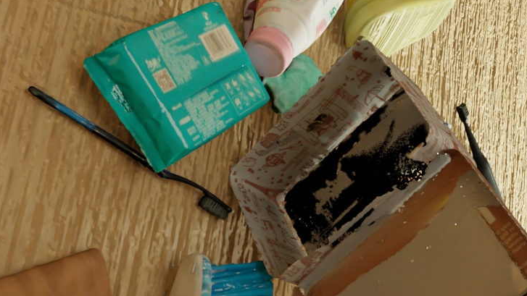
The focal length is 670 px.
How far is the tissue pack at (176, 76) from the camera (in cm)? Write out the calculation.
Edge pixels: (116, 115), (238, 38)
Real span across the view ≈ 11.0 cm
Apparent span = sqrt((238 - 116)^2 + (115 - 38)^2) = 144 px
Distance from the camera = focal length * real span / apparent span = 670 * 11.0 / 144 = 51.2 cm
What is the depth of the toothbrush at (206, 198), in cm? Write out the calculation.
Edge pixels: (35, 86), (229, 214)
Real span across the view ≈ 17.5 cm
Apparent span = sqrt((229 - 35)^2 + (214 - 86)^2) = 232 px
Distance from the camera = focal length * real span / apparent span = 670 * 17.5 / 232 = 50.5 cm
